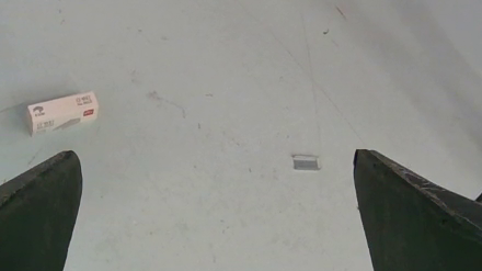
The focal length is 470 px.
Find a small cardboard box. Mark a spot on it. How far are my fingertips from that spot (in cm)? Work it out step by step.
Where the fingertips would meet: at (216, 158), depth ~ 14.9 cm
Small cardboard box: at (56, 114), depth ~ 37.7 cm
Ahead = object depth - fingertip depth = 37.7 - 14.9 = 22.8 cm
Right of the fingertips ~ -13.1 cm
Down from the fingertips ~ -0.8 cm
Distance = sqrt(ahead**2 + right**2 + down**2) = sqrt(22.8**2 + (-13.1)**2 + (-0.8)**2) = 26.3 cm
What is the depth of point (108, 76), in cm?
44.2
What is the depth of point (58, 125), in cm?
38.8
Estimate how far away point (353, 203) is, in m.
0.459
